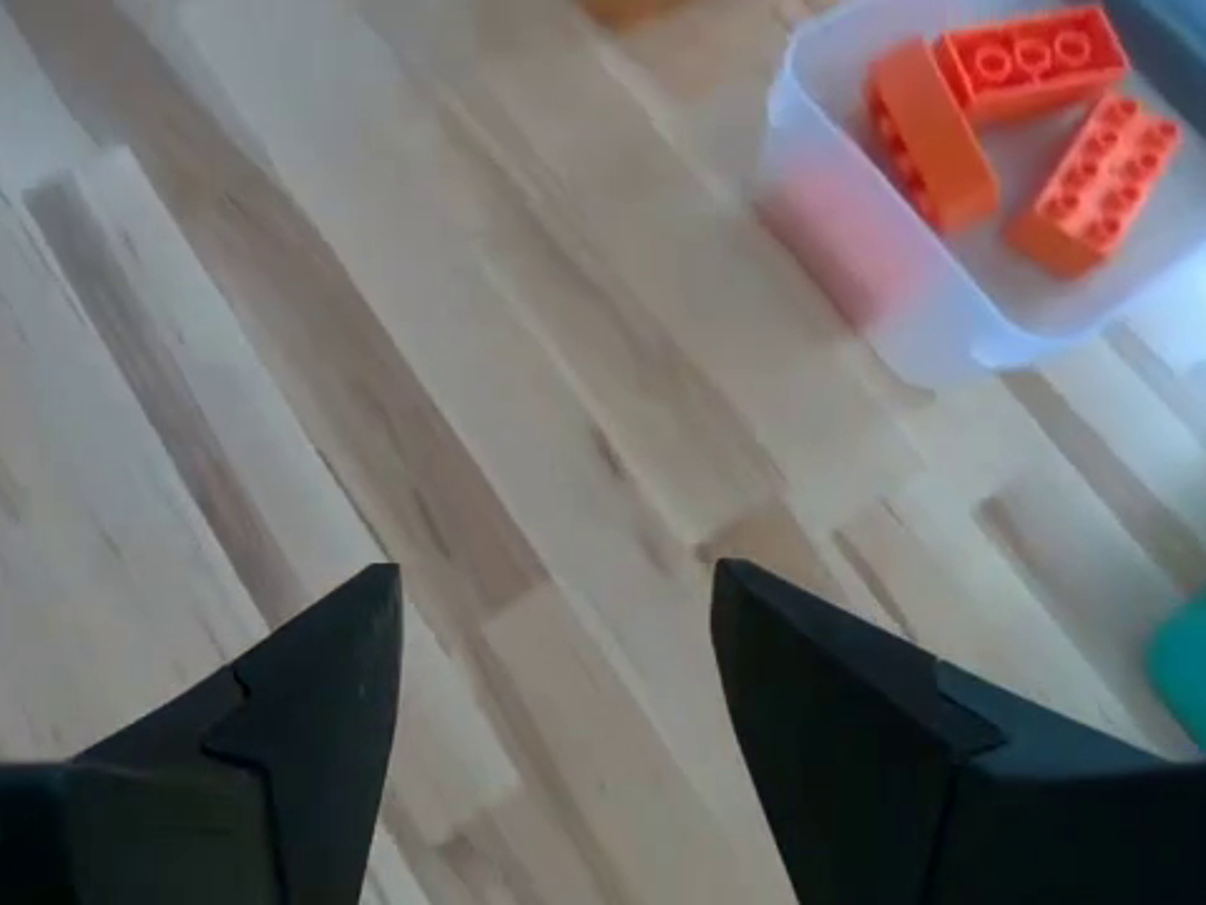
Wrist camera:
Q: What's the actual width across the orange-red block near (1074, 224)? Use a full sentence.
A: A grasp on the orange-red block near (1074, 224) requires a jaw opening of about 1.3 inches.
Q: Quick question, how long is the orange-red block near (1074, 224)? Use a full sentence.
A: The physical length of the orange-red block near (1074, 224) comes to roughly 2.6 inches.
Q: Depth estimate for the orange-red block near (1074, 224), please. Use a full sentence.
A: By my estimate, the orange-red block near (1074, 224) is 11.4 inches from the camera.
